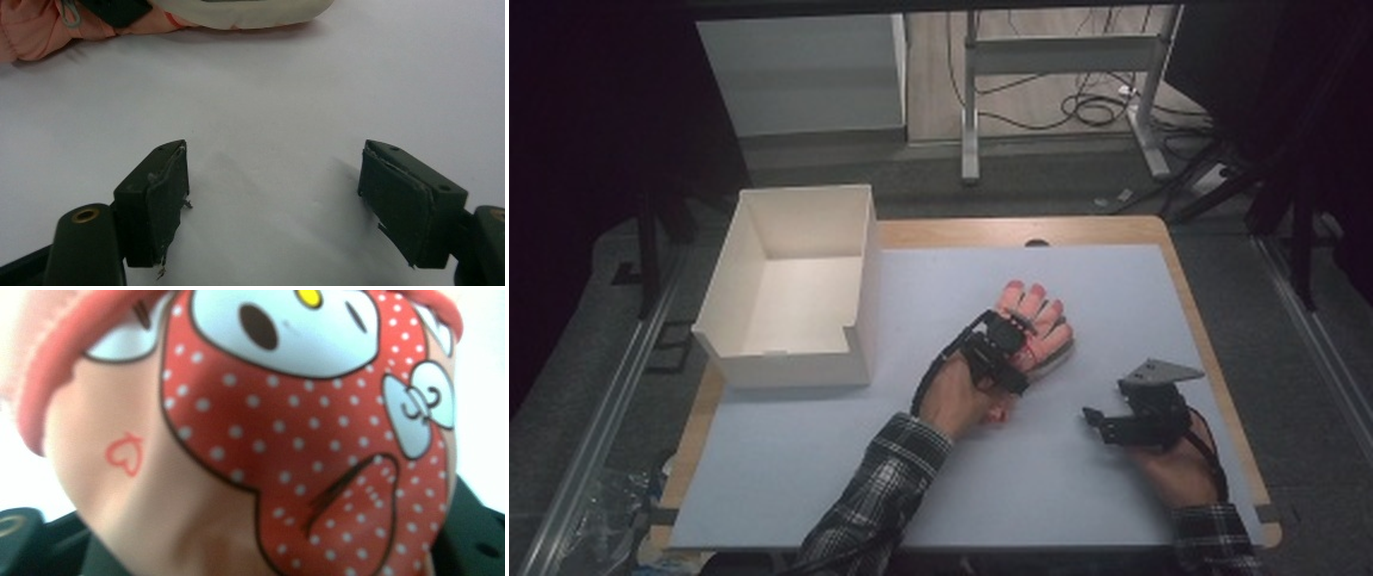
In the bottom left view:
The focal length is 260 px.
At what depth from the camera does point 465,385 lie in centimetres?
11.7

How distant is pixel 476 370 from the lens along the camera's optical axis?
11.8 cm

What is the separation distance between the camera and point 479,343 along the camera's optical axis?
119mm

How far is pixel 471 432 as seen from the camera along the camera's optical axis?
11.5cm

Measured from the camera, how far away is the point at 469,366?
0.12 m

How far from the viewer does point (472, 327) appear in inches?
4.74

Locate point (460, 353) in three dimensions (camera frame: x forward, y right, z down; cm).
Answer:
(11.9, 9.7, -3.7)

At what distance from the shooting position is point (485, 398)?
0.12 meters

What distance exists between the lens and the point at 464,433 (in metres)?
0.12

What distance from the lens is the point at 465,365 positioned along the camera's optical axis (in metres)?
0.12
